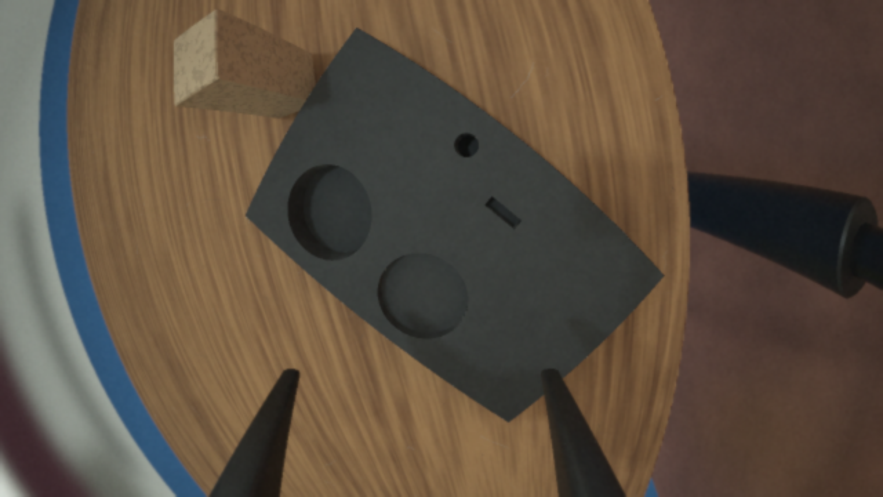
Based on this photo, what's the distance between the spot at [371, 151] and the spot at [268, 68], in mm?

70

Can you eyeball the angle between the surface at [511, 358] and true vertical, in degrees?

90

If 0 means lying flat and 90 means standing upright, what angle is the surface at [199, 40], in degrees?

0

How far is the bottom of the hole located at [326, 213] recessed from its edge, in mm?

18

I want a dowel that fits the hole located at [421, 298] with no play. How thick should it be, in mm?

50

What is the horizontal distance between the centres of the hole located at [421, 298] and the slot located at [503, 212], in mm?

62

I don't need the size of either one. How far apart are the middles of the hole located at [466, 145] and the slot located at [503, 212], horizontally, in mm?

37

